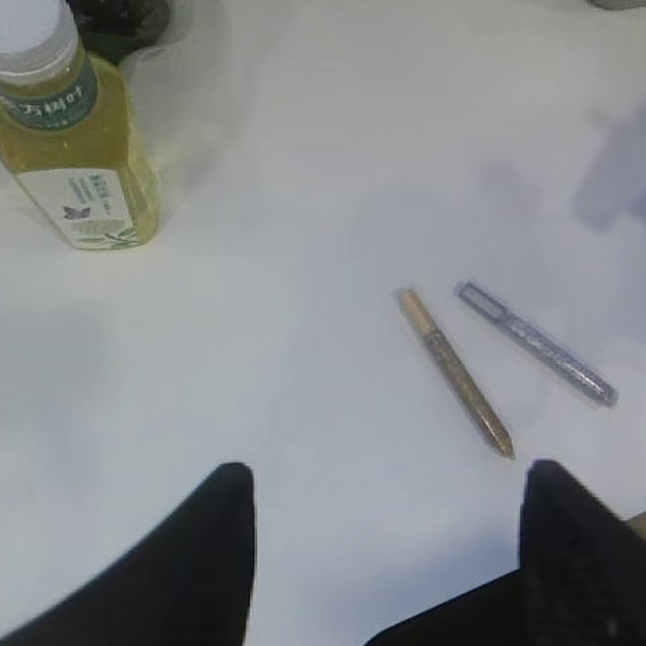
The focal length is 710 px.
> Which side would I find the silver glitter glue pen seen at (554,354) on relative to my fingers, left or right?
Confirmed: right.
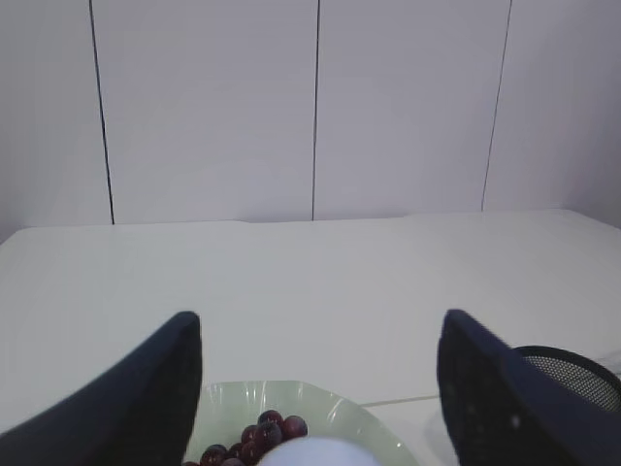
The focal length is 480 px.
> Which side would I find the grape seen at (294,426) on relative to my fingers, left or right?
Confirmed: left.
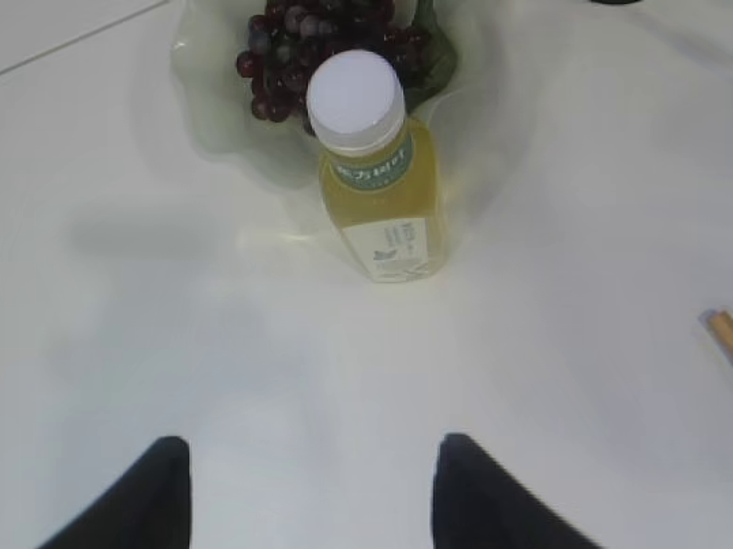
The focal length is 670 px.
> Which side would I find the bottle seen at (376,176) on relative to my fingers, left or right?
Confirmed: right.
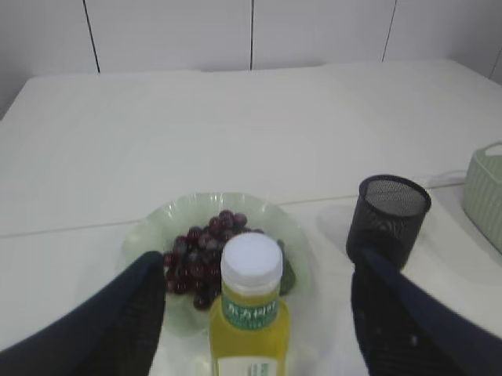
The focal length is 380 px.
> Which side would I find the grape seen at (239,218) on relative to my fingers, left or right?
Confirmed: left.
